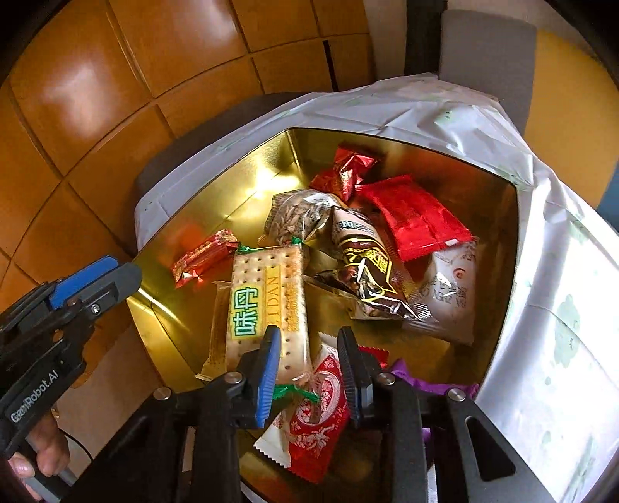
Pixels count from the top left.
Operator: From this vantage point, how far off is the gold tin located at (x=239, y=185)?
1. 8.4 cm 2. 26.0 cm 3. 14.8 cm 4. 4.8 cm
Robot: 2
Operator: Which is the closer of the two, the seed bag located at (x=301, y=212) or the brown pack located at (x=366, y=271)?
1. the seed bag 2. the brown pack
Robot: 2
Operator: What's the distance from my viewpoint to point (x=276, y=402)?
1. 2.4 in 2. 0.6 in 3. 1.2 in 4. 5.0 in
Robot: 4
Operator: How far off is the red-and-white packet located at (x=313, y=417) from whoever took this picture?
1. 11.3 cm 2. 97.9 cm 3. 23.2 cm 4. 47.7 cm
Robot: 1
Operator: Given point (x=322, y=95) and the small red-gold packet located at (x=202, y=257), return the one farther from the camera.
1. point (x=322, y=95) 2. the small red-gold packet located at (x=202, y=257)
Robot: 1
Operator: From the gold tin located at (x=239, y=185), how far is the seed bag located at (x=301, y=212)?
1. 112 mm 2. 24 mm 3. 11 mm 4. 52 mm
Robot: 1
